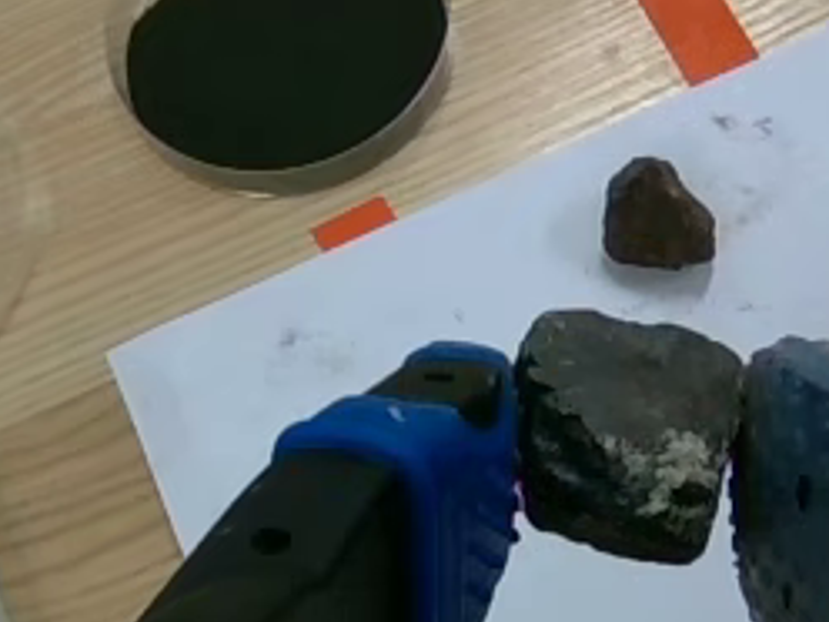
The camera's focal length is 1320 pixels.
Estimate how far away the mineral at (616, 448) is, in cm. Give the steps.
Real size ≈ 2.5 cm
Edge pixels: (597, 550), (639, 327)
Apparent size = √((639 − 597)² + (550 − 327)²) = 227 px
Distance from the camera = focal length × real size ÷ apparent size = 1320 × 2.5 ÷ 227 = 14.5 cm
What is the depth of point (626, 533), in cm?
13.9
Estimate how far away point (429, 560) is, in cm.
11.7
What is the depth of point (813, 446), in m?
0.125
